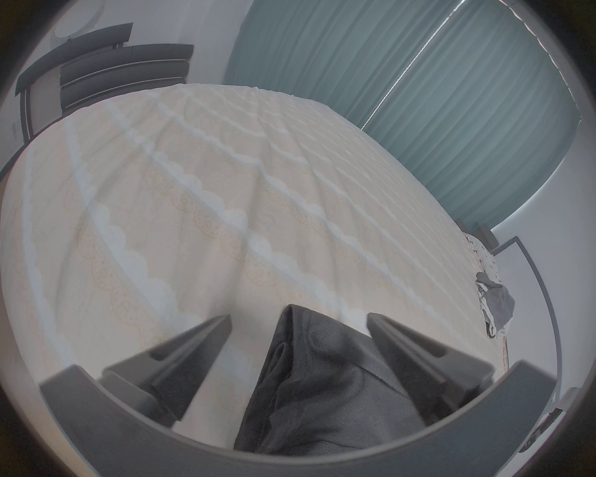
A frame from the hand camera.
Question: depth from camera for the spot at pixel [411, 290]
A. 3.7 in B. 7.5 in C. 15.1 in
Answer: B

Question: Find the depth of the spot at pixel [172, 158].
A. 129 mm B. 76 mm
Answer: A

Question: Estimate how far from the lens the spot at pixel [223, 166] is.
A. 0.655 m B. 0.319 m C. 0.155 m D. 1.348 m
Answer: C

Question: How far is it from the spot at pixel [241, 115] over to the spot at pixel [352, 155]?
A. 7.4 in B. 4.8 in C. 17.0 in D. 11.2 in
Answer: D

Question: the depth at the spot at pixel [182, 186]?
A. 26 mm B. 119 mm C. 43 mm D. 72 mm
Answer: B

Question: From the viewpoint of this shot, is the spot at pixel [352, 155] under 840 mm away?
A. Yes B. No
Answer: A

